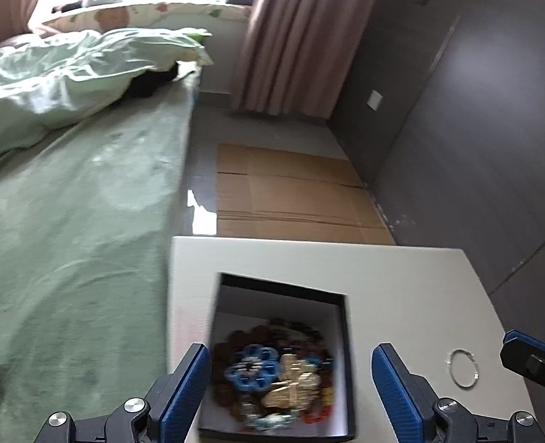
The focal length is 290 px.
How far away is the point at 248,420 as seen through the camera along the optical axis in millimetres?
152

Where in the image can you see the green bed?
(40,246)

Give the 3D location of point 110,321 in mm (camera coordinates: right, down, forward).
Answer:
(-141, 79, 207)

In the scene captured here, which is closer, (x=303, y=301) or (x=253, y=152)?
(x=303, y=301)

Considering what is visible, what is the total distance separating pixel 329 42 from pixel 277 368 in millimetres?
1543

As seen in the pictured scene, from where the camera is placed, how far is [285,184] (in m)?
1.152

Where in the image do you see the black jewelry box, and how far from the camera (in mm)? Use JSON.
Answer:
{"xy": [346, 344], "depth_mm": 186}

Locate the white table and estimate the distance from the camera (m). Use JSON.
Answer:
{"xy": [409, 284], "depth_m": 0.316}

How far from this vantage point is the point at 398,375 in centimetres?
7.8

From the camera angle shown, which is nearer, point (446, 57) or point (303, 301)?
point (303, 301)

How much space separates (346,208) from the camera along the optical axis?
1.129 meters

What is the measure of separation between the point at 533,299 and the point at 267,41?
1462mm

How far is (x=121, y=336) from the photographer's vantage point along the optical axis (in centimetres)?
20.2

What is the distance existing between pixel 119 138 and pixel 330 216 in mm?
816

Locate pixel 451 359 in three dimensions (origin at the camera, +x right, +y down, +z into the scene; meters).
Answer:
(0.201, 0.147, 0.248)

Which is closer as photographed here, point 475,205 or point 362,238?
point 475,205

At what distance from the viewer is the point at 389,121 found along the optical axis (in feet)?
3.677

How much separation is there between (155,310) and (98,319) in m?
0.054

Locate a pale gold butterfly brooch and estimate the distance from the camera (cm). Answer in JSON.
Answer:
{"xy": [294, 389], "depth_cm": 17.0}

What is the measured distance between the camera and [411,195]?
97.9 centimetres

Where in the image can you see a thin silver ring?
[463, 368]

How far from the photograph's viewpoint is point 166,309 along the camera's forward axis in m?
0.238
